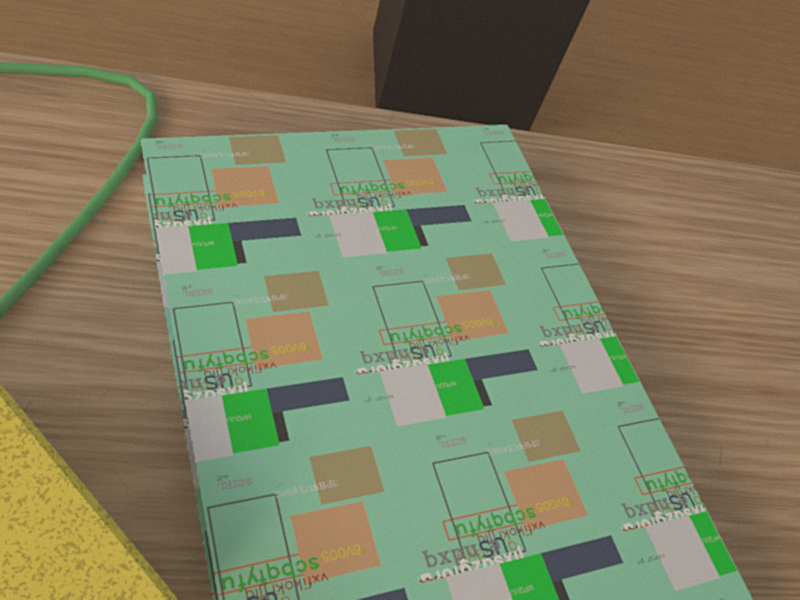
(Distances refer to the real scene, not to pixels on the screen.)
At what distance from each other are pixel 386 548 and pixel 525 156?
7.11 inches

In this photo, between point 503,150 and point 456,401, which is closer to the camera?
point 456,401

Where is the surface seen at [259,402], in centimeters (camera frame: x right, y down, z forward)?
(-3.7, 2.7, 20.9)

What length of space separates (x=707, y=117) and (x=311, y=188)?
71.73 inches

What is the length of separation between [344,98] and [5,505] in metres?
1.527

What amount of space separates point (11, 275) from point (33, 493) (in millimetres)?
94

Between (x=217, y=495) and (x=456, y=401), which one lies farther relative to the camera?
(x=456, y=401)

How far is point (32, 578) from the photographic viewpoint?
154 mm

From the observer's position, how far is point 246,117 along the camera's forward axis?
0.973 ft

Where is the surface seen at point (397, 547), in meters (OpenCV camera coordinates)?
(-0.001, 0.061, 0.195)

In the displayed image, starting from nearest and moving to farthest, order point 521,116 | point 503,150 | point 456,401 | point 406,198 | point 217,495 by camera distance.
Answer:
point 217,495 → point 456,401 → point 406,198 → point 503,150 → point 521,116

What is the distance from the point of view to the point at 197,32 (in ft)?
5.373

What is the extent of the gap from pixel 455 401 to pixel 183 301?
0.081 meters

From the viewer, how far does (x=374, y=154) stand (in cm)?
27.5

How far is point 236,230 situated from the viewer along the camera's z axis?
0.242 m

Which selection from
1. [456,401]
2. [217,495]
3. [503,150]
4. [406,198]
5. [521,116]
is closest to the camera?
[217,495]

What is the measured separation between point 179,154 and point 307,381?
9.1cm

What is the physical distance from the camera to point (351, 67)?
1683 millimetres

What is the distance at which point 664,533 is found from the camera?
213mm

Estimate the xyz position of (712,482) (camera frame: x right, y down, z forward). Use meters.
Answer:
(0.097, 0.057, 0.247)

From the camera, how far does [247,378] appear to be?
213 mm

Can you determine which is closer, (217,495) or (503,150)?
(217,495)

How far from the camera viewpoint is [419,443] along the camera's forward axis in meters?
0.213
